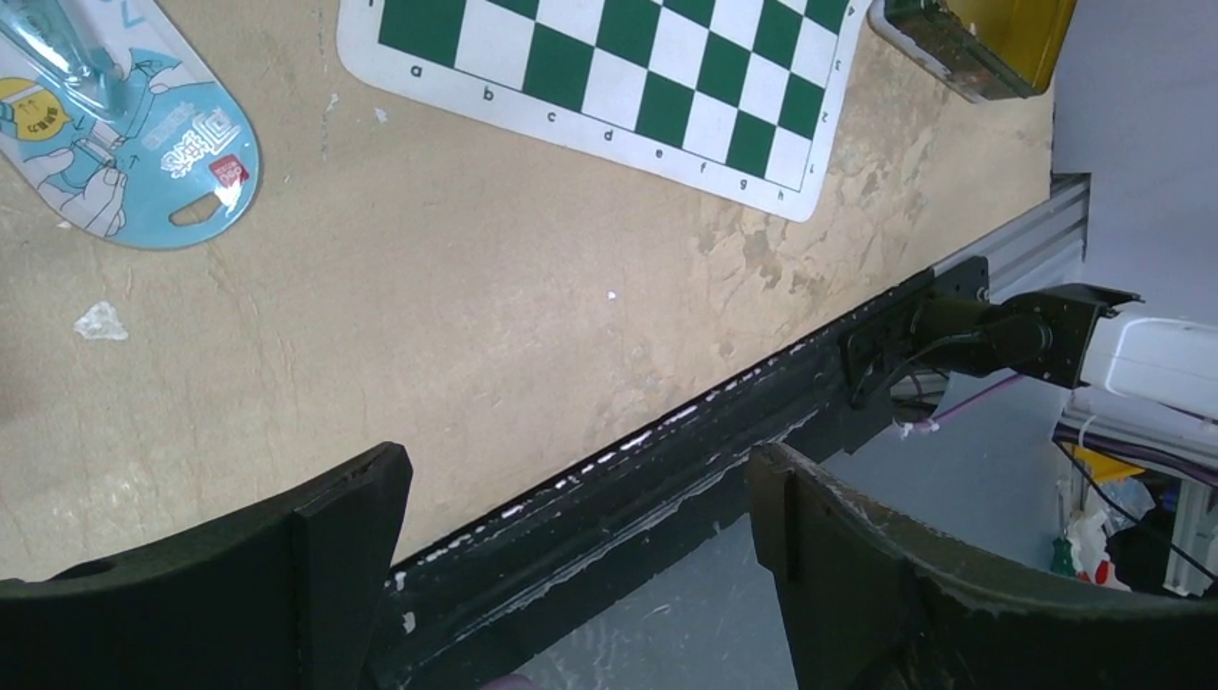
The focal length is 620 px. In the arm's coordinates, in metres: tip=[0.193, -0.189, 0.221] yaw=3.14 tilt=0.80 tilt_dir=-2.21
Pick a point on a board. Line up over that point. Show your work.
Board: pixel (682, 86)
Spot straight below the gripper: (393, 323)
Error right in the image ≈ 0.181 m
Error up in the image ≈ 0.134 m
Image right, in the arm's axes = (cos(yaw), sin(yaw)) = (cos(3.14), sin(3.14)) = (-1.000, 0.002)
Image up, in the arm's axes = (-sin(yaw), cos(yaw)) = (-0.002, -1.000)
Move = error right * image right + error up * image up = 0.181 * (-1.000, 0.002) + 0.134 * (-0.002, -1.000) = (-0.181, -0.134) m
New position = tip + move = (0.193, -0.189) + (-0.181, -0.134) = (0.012, -0.323) m
Distance to move = sqrt((-0.181)^2 + (-0.134)^2) = 0.225 m
Lined up before the move (within 0.02 m)? 0.225 >= 0.02, so no
